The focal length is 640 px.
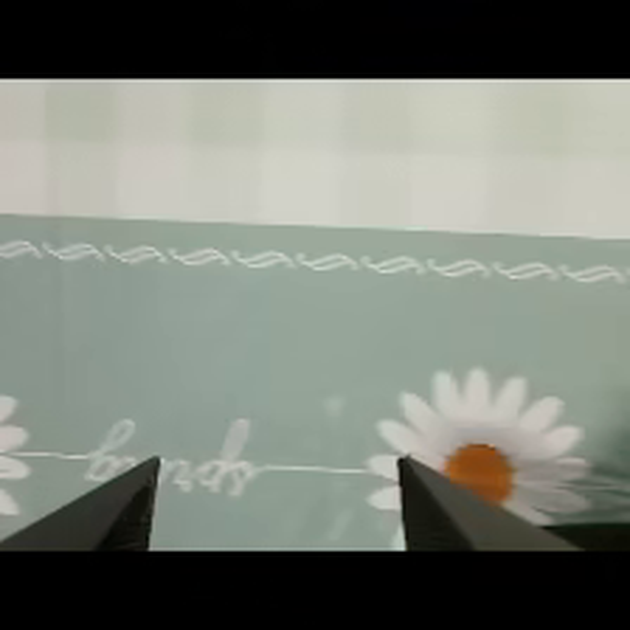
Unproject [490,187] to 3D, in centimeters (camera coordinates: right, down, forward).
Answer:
(11.6, -8.8, 34.7)

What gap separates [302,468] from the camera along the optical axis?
14.34 inches

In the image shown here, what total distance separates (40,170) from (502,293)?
0.857 feet

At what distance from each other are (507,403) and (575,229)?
0.100 metres

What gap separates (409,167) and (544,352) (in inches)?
4.92

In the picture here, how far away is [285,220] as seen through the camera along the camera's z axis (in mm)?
353

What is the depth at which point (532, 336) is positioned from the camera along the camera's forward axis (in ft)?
1.153

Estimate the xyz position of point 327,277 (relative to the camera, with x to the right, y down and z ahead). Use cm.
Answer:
(2.9, -4.1, 35.5)

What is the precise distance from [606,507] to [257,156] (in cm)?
27.2

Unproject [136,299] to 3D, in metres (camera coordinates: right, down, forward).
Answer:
(-0.077, -0.029, 0.360)

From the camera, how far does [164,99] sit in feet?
1.145

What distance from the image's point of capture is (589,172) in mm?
344

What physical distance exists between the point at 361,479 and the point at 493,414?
81 mm

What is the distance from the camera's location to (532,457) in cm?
35.6

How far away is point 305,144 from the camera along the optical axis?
349 mm

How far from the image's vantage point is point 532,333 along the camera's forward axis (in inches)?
13.84

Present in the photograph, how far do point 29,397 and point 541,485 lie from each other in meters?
0.291

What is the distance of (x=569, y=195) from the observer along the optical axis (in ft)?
1.132
